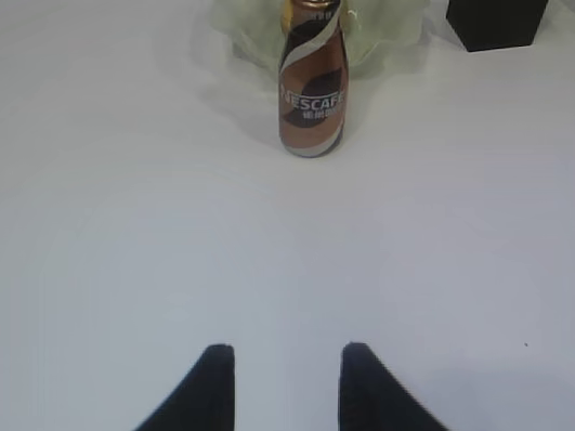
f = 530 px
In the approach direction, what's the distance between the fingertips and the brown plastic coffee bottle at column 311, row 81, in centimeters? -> 32.6 cm in the pointing direction.
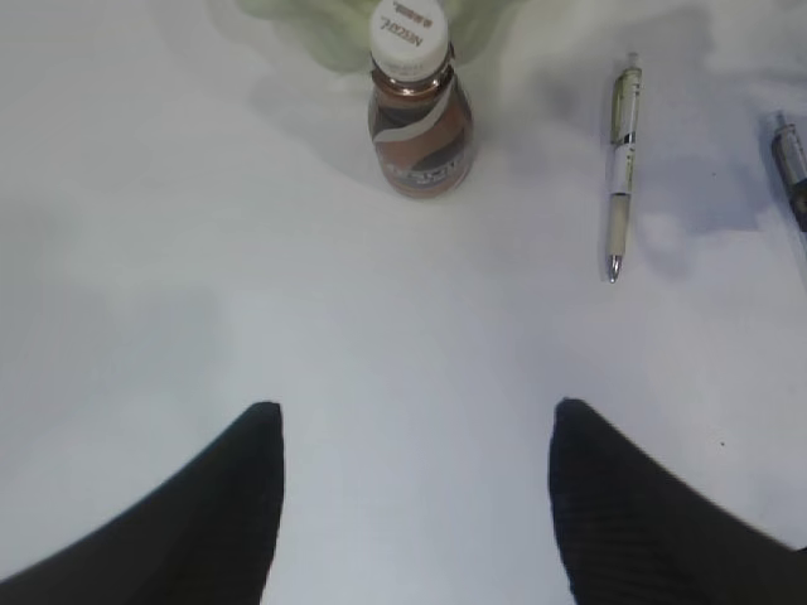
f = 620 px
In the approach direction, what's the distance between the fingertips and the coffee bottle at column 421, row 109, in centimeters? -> 19.1 cm in the pointing direction.
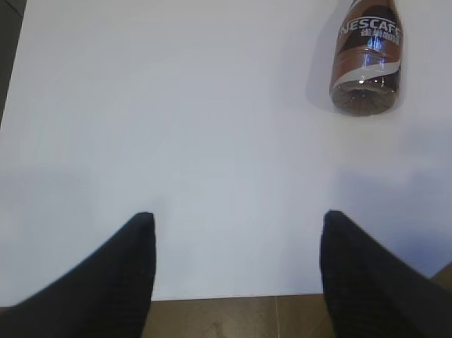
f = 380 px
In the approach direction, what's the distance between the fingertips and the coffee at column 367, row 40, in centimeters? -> 23.8 cm in the pointing direction.
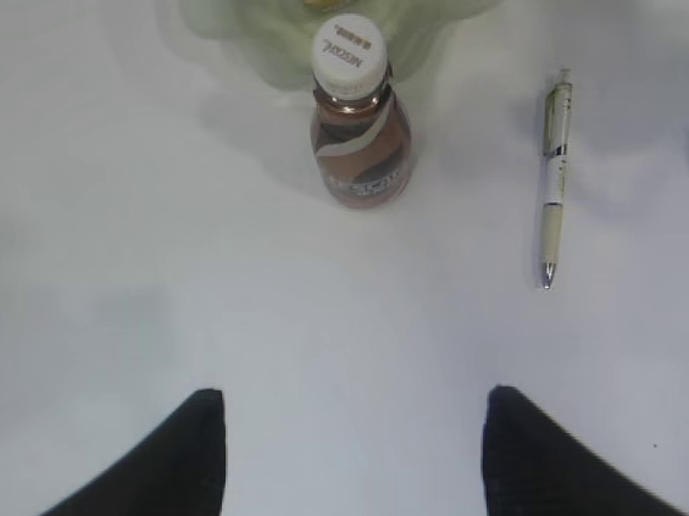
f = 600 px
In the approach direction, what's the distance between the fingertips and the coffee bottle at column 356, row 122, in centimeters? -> 18.9 cm in the pointing direction.
